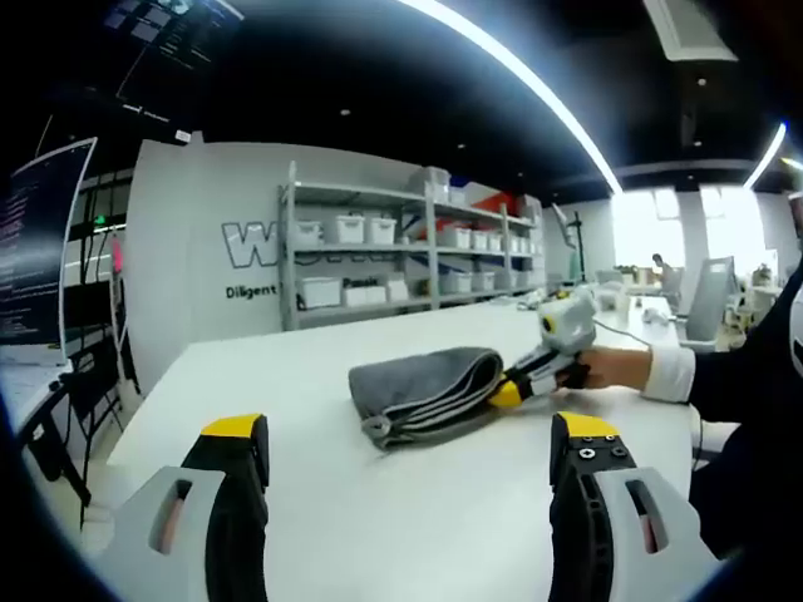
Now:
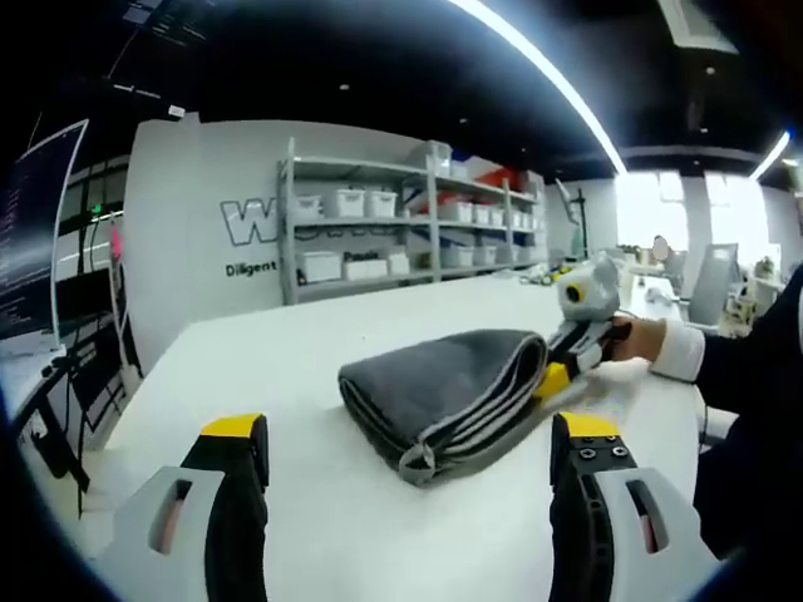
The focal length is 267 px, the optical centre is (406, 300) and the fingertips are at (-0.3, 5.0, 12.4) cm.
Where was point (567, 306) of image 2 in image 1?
[544, 334]
